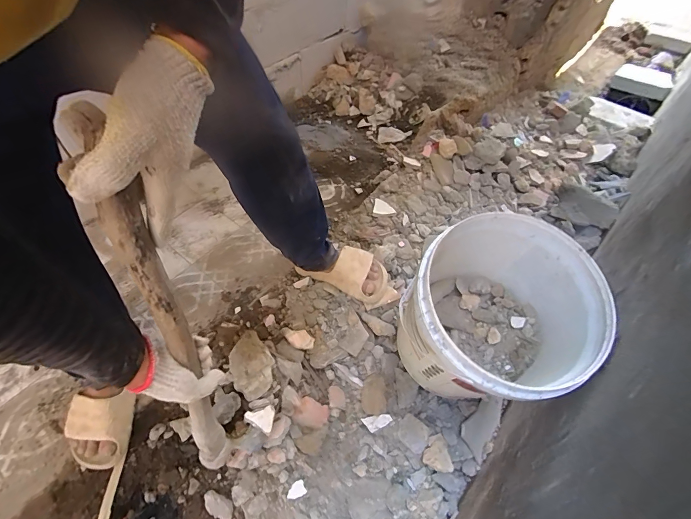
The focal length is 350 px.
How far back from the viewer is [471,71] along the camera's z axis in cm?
131.2

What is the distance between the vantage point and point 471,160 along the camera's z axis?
3.783 ft

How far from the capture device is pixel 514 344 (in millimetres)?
725

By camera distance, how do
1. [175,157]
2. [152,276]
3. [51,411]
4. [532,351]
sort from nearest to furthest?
[175,157] → [152,276] → [532,351] → [51,411]

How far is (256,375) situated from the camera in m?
0.758

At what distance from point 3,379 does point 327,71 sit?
1.428 meters

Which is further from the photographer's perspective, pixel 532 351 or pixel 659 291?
pixel 532 351

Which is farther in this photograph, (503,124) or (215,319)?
(503,124)

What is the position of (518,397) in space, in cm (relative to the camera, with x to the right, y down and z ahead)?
(25.6, 20.4, 51.7)

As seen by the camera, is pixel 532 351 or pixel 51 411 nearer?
pixel 532 351

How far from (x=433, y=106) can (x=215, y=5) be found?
117.3cm

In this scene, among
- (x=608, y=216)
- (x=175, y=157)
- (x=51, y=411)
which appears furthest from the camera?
(x=608, y=216)

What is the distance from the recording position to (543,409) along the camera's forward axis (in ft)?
1.999

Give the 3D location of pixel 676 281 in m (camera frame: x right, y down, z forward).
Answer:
(0.458, 0.031, 0.483)

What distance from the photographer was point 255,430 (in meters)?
0.760

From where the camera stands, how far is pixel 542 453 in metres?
0.527

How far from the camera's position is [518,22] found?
1.337 m

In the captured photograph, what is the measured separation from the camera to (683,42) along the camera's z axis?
6.299ft

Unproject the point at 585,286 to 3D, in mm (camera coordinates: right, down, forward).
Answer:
(413, 46, 601)

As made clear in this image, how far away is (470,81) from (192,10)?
1.260 metres

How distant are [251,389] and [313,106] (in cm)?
114.3

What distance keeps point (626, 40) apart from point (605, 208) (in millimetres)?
1599

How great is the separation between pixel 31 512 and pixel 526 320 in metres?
1.070
